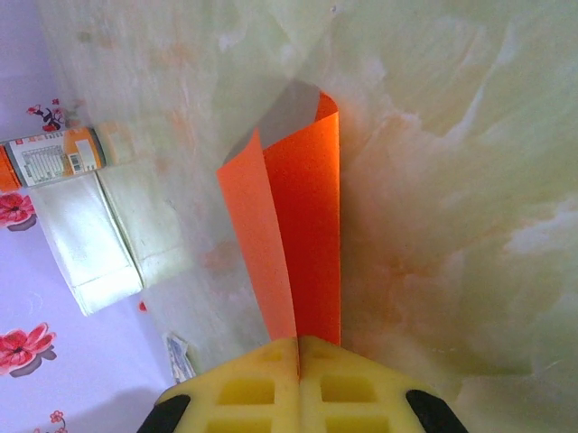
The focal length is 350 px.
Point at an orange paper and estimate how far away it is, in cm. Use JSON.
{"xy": [280, 189], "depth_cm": 10.5}
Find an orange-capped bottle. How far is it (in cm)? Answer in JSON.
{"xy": [37, 160], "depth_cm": 38.1}
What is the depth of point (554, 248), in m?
0.061
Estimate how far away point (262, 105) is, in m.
0.116
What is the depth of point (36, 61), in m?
0.550
